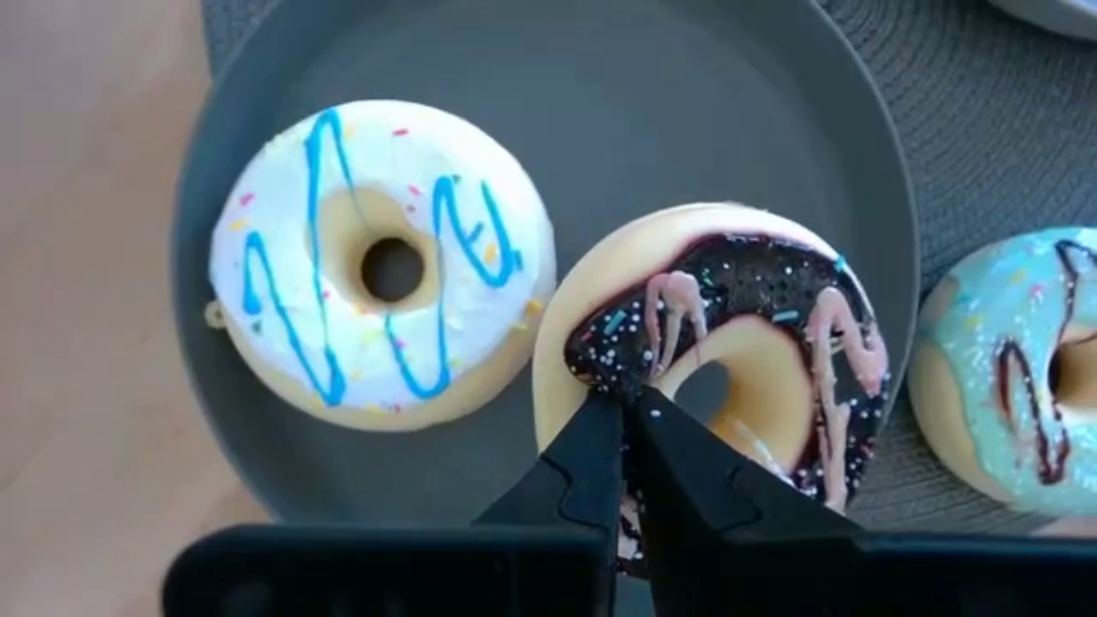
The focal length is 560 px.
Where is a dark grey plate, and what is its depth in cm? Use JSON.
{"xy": [664, 103], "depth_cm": 17.2}
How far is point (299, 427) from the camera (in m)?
0.15
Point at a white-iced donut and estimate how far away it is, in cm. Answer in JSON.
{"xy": [383, 170], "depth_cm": 13.0}
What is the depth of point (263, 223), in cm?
12.8
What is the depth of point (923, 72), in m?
0.18
